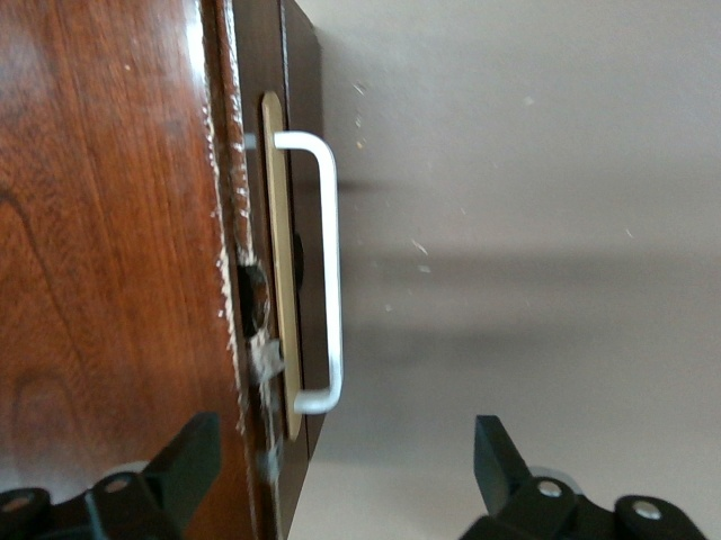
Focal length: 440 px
Between pixel (254, 122) and the handle at (330, 259), the one more in the foreground is pixel (254, 122).
Between pixel (553, 71) and pixel (98, 199), the one lying at greater depth is pixel (553, 71).
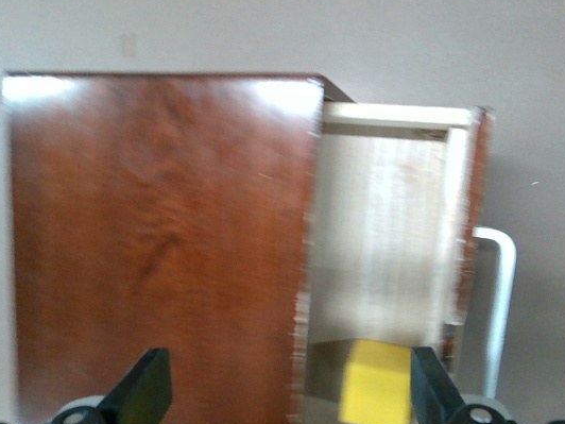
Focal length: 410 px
Between the yellow block at (376, 385) and pixel (534, 237), the one more in the foreground is the yellow block at (376, 385).
Between pixel (238, 32) and pixel (550, 204), the one lying at greater depth is pixel (238, 32).
